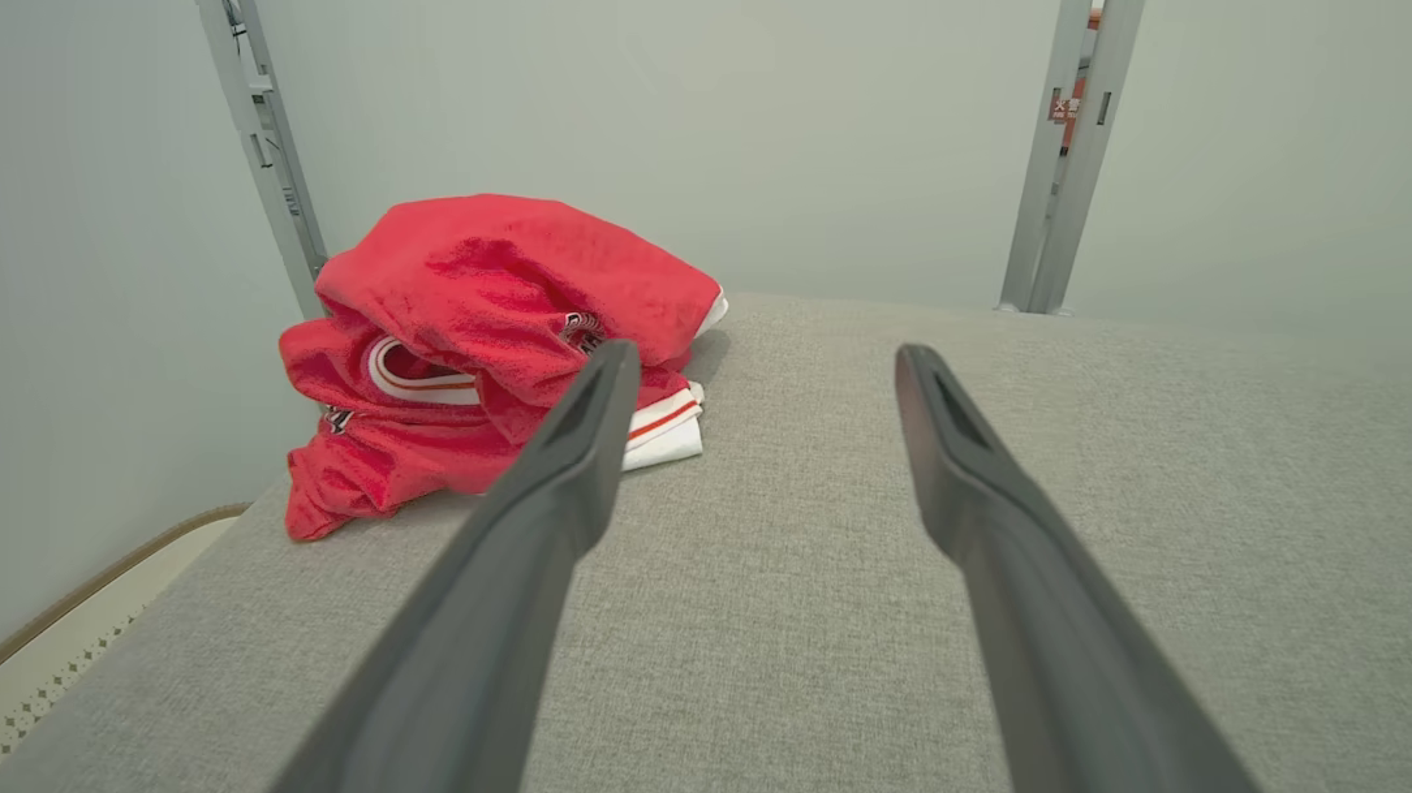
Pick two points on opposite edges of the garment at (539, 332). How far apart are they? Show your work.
True size: about 23.5 cm
Opposite edges: (293, 386), (725, 292)
Size in the image = sqrt((725 - 293)^2 + (386 - 292)^2) = 442 px
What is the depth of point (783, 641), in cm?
24.8
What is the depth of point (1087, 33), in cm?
64.6
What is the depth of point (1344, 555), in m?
0.273
